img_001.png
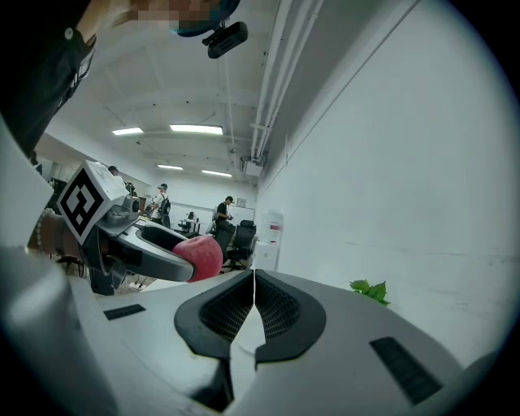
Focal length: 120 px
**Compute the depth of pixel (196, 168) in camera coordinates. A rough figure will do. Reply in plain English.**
It's 4.6 m away.

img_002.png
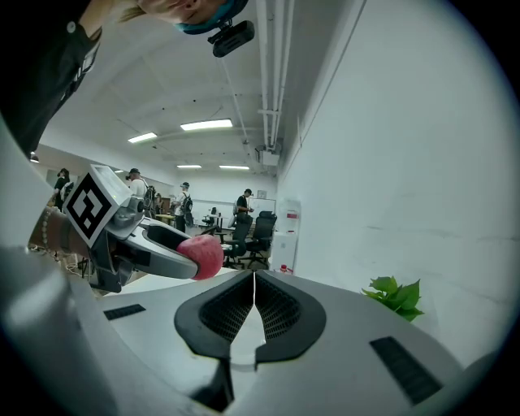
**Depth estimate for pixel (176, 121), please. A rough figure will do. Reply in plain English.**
The camera is 2.7 m from pixel (176, 121).

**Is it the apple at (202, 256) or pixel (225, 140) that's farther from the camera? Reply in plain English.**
The more distant is pixel (225, 140).

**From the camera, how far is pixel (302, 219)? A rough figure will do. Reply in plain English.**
Estimated at 1.4 m.

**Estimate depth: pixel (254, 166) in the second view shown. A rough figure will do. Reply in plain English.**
Roughly 4.7 m.

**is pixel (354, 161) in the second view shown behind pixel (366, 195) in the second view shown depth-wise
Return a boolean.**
True

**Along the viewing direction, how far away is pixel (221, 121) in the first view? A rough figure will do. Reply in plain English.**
Maybe 2.7 m.

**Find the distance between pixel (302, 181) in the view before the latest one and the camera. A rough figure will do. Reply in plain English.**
Around 1.3 m.

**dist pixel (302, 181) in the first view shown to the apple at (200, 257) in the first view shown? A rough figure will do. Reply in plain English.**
It comes to 1.3 m.

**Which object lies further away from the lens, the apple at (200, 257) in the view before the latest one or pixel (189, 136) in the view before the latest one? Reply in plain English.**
My answer is pixel (189, 136) in the view before the latest one.

